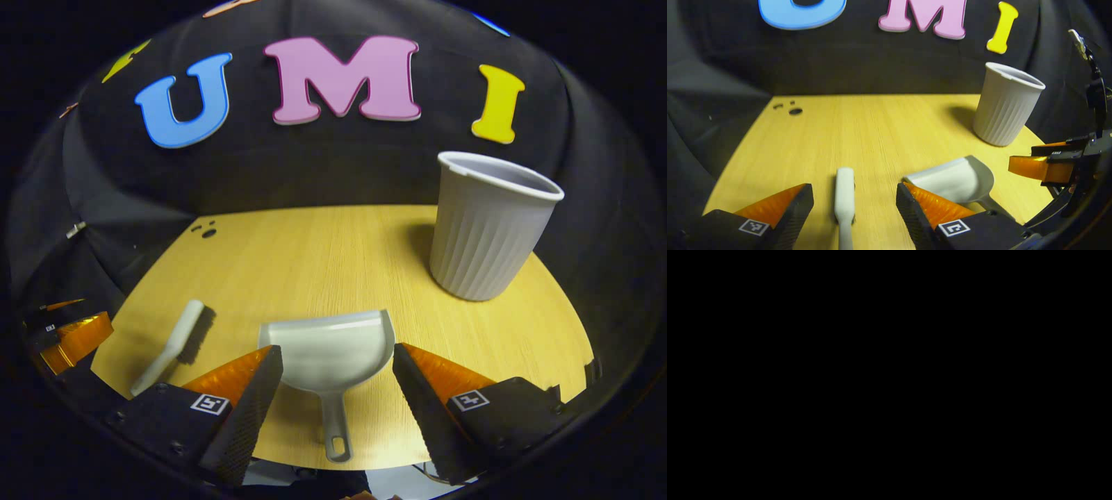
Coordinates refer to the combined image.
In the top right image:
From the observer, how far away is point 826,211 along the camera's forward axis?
0.29 m

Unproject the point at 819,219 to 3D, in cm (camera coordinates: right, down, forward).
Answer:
(-11.8, 20.9, 26.9)

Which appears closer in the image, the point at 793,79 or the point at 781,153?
the point at 781,153

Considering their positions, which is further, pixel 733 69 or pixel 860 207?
pixel 733 69

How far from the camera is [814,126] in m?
0.51

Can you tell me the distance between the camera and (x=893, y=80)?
0.66 m

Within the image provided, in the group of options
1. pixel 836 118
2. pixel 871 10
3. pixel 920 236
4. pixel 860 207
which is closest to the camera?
pixel 920 236

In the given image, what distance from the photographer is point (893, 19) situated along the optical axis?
450mm

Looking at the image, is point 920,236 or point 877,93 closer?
point 920,236

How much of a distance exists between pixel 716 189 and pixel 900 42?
0.73 metres

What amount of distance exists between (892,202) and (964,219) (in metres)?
0.28

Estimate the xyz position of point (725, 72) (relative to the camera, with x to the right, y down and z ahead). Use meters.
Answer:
(-0.601, -0.216, 0.409)

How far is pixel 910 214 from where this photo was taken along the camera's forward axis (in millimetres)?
111

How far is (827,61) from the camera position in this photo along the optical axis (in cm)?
53.0

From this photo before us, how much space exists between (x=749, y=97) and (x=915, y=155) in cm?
67.1

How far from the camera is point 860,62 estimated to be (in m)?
0.57

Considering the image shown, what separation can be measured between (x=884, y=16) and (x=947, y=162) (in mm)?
503

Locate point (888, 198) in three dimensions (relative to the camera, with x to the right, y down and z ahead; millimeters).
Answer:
(4, 172, 336)

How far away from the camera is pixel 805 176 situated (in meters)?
0.35

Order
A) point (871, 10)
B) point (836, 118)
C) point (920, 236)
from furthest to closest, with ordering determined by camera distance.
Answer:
point (836, 118)
point (871, 10)
point (920, 236)

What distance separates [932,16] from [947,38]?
0.11 meters

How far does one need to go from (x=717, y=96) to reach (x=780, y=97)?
283 mm

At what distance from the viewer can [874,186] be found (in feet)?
1.18
